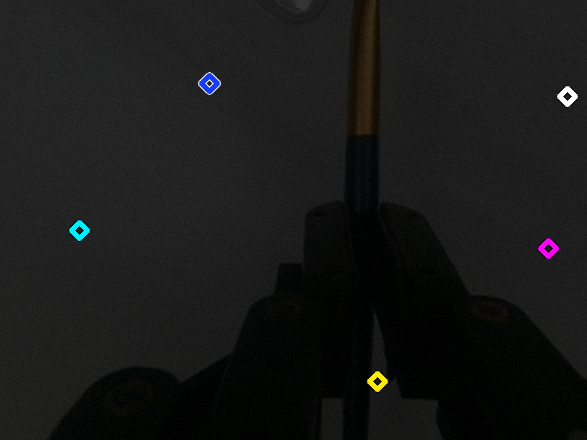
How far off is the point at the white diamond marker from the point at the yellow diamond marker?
111 mm
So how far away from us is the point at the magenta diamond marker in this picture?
139 mm
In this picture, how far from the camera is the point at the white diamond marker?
140 mm
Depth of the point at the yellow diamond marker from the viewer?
140 mm
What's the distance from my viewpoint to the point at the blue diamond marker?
147 mm
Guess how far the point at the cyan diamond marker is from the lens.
149 mm
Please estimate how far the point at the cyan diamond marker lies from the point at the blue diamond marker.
63 mm
